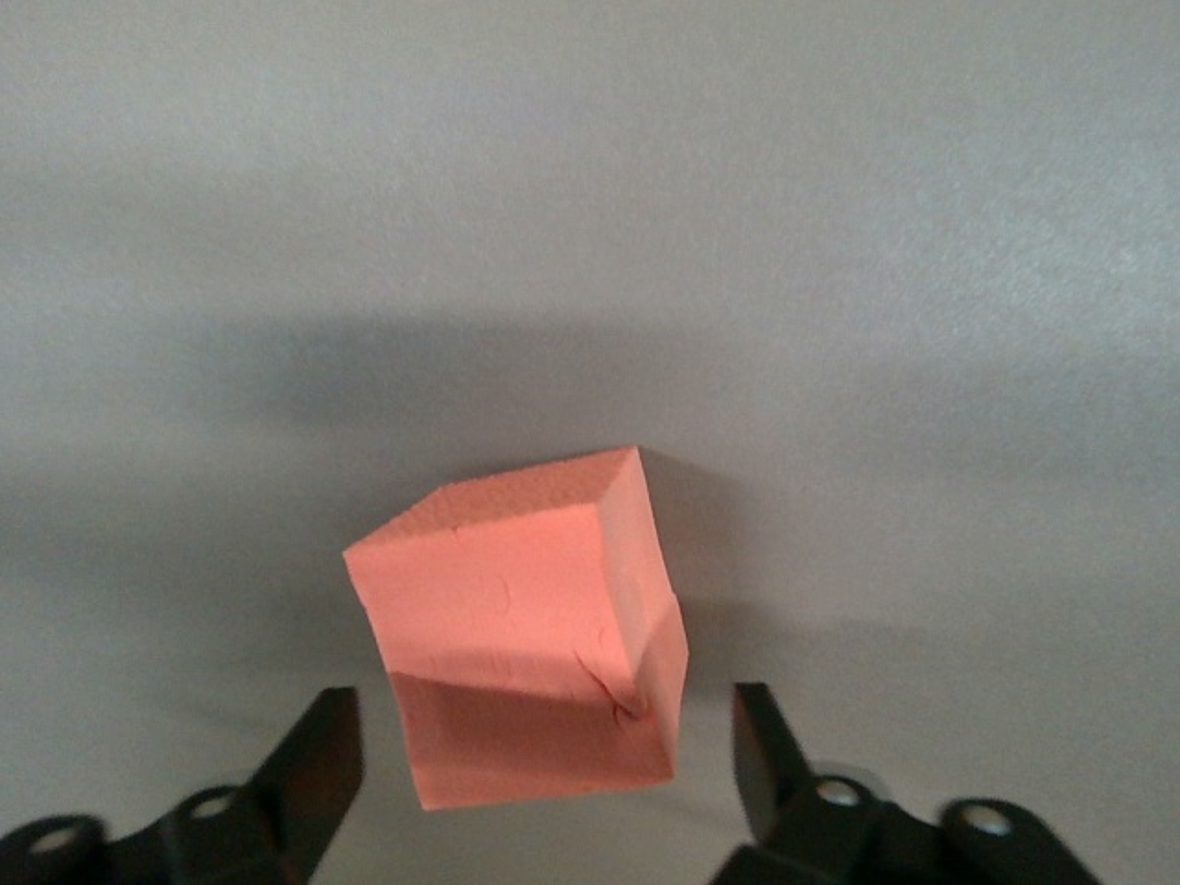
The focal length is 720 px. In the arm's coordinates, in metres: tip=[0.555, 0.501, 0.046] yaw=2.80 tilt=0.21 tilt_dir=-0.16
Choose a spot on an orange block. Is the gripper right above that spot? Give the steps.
Orange block: pixel (526, 629)
Where the gripper would land: (547, 705)
Offset right in the image ~ -0.001 m
Offset up in the image ~ 0.025 m
Image right, in the arm's axes = (cos(yaw), sin(yaw)) = (cos(2.80), sin(2.80)) = (-0.942, 0.335)
Image up, in the arm's axes = (-sin(yaw), cos(yaw)) = (-0.335, -0.942)
Move = offset right * image right + offset up * image up = -0.001 * (-0.942, 0.335) + 0.025 * (-0.335, -0.942) = (-0.007, -0.024) m
Goal = tip + move = (0.555, 0.501) + (-0.007, -0.024) = (0.548, 0.477) m
Length of the move = sqrt((-0.007)**2 + (-0.024)**2) = 0.025 m
Lined up (within 0.02 m)? 0.025 >= 0.02, so no
